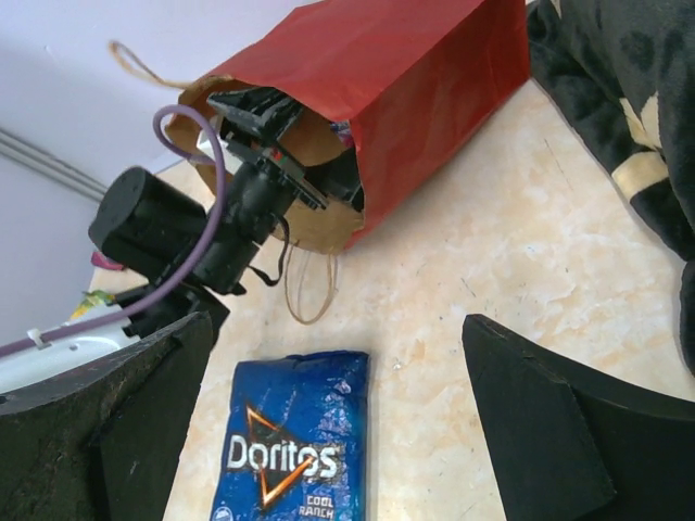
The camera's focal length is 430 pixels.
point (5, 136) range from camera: 0.800 metres.
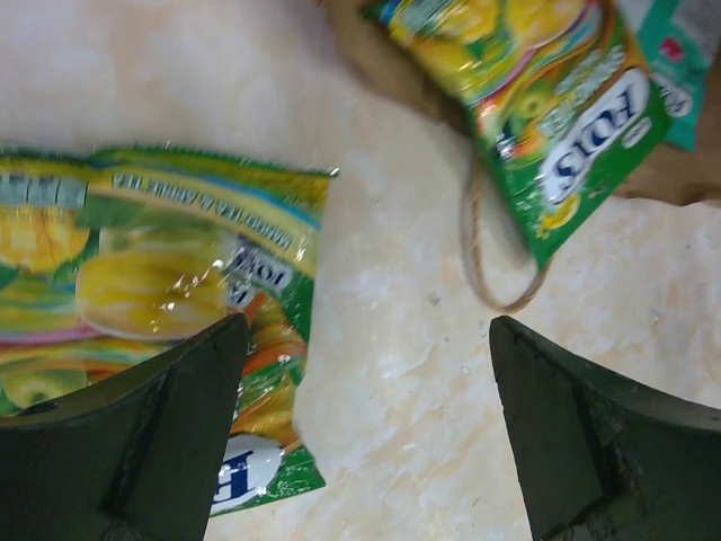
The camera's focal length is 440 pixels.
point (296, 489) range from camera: 0.190 metres.
